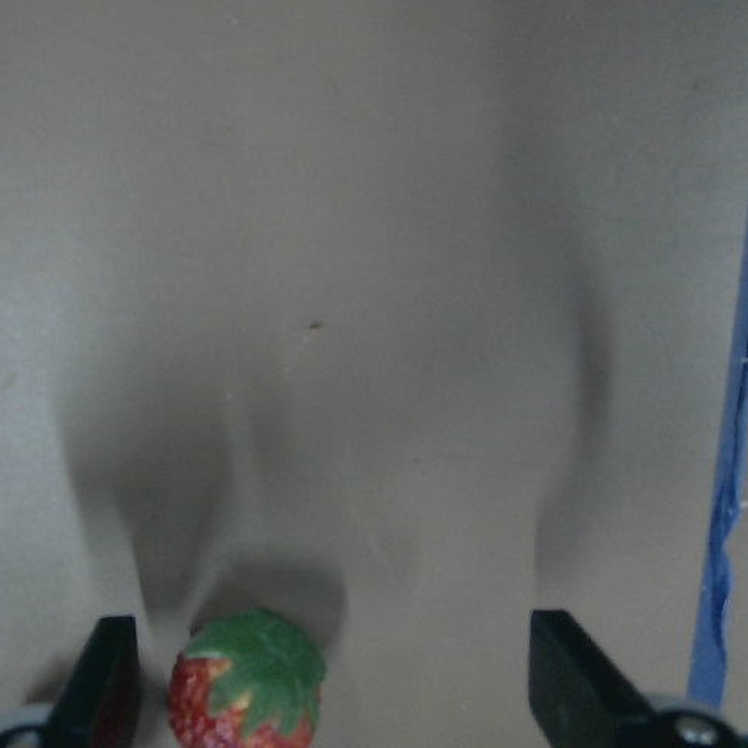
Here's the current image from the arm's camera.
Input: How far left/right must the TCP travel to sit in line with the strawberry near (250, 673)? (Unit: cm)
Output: Left: 1.7 cm.
